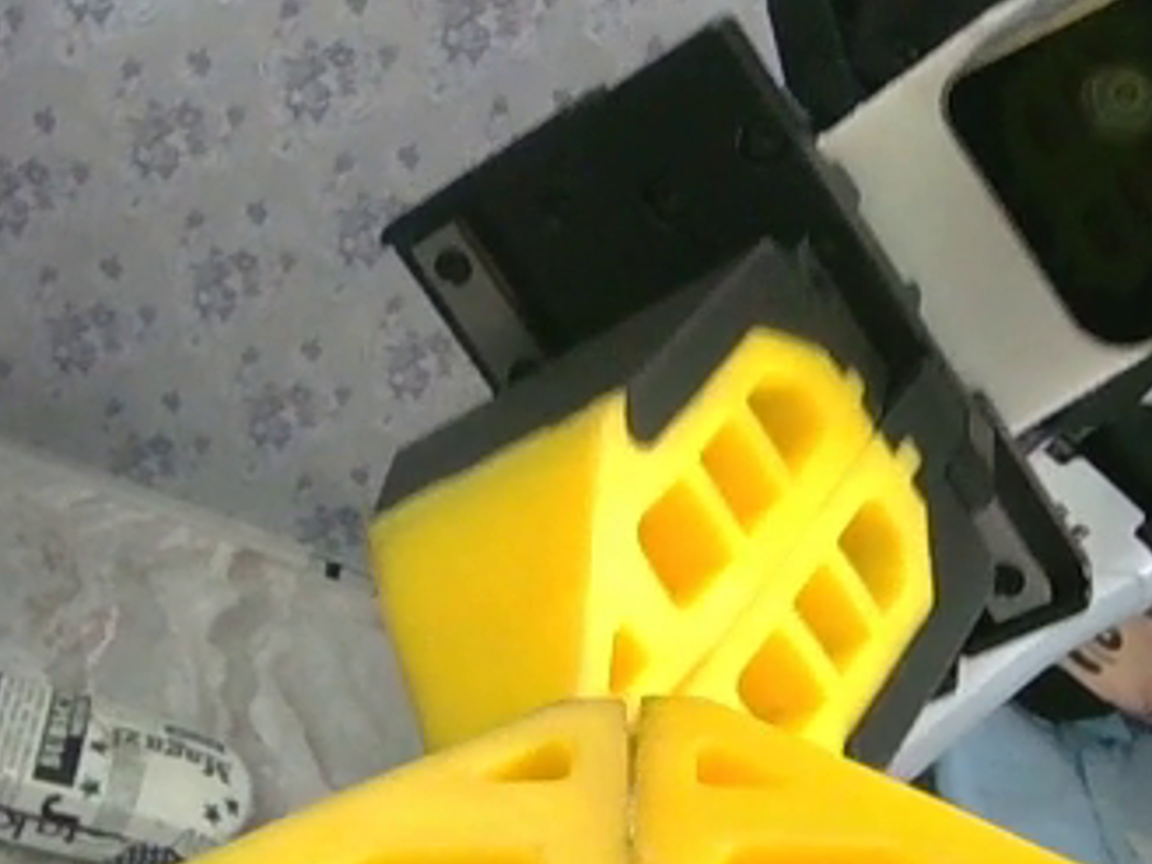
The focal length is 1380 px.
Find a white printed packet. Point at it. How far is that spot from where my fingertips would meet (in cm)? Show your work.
Where the fingertips would meet: pixel (628, 777), depth ≈ 9.3 cm
White printed packet: pixel (33, 750), depth ≈ 51.3 cm
Forward = object depth − fingertip depth = 51.3 − 9.3 = 42.0 cm
Right of the fingertips ≈ -21.8 cm
Down from the fingertips ≈ 14.9 cm
Straight-line distance = √(forward² + right² + down²) = √(42.0² + (-21.8)² + 14.9²) = 49.6 cm
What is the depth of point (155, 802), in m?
0.52
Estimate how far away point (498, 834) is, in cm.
7.1
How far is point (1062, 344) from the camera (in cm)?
18.1
